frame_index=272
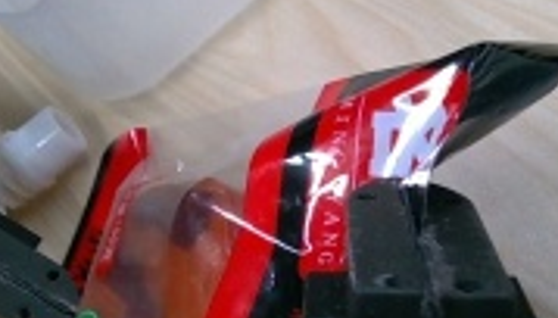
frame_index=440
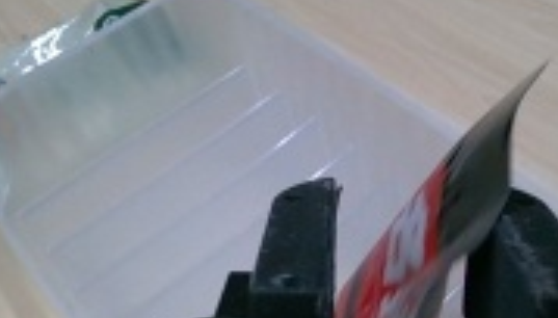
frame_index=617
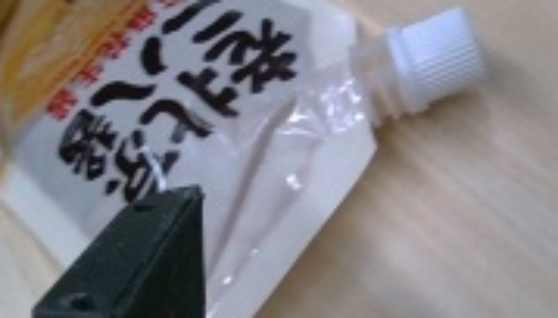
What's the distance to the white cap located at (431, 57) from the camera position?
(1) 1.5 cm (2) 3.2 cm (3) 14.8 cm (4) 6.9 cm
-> 3
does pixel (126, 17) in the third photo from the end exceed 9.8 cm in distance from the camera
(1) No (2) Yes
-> 2
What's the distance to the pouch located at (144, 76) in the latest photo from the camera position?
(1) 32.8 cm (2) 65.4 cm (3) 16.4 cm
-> 3
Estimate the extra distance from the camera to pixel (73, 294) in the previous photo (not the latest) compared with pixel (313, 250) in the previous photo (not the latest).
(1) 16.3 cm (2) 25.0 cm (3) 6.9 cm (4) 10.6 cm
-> 2
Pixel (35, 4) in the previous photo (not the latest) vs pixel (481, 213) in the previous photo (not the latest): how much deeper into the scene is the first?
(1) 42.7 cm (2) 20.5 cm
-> 1
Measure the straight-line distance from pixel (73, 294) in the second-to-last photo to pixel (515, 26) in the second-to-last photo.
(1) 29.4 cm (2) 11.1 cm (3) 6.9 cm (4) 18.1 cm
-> 1
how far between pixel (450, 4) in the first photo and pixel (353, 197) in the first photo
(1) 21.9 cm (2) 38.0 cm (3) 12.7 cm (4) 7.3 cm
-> 3
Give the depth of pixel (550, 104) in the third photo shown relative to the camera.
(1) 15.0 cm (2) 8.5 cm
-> 1
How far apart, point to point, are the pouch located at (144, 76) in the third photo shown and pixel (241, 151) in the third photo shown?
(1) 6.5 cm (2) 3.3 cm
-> 2
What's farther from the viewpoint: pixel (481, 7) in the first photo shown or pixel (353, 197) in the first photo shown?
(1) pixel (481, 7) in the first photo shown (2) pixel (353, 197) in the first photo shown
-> 1
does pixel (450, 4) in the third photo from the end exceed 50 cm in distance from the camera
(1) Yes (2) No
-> 2
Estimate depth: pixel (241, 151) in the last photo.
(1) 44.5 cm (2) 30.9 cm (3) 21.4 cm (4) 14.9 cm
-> 4
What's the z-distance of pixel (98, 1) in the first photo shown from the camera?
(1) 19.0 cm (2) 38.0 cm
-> 1
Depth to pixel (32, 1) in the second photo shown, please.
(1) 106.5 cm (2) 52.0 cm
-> 2
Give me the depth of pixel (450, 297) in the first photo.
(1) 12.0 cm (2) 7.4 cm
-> 2
